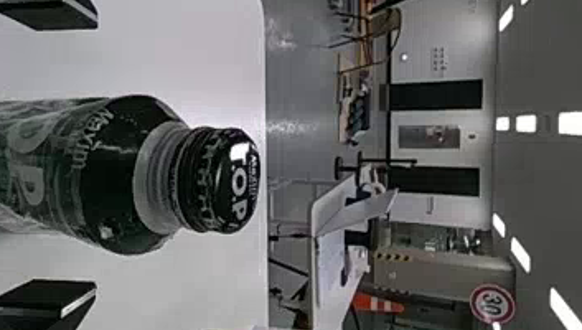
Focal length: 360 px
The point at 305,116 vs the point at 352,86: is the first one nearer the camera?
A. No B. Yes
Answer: B. Yes
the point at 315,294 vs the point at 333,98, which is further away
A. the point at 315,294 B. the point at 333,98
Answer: B. the point at 333,98
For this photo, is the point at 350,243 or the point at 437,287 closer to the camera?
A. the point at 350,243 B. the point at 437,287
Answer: A. the point at 350,243
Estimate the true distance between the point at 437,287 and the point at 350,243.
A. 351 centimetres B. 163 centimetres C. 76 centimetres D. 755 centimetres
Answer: D. 755 centimetres
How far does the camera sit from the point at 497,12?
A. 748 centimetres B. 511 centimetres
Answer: A. 748 centimetres
